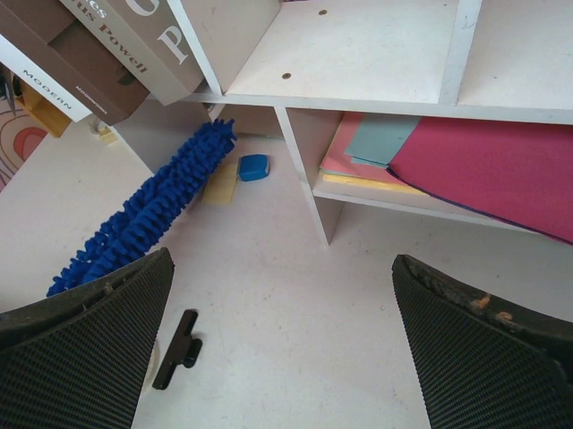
which nearer point 380,360 or point 144,117 ... Point 380,360.
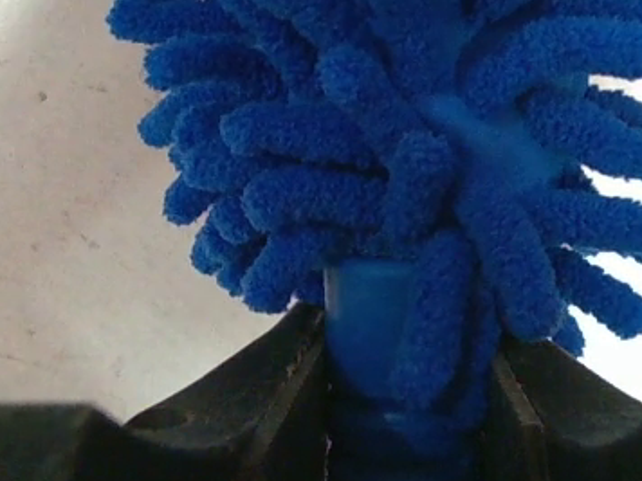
which nearer point 329,265 or point 213,413 ... Point 213,413.
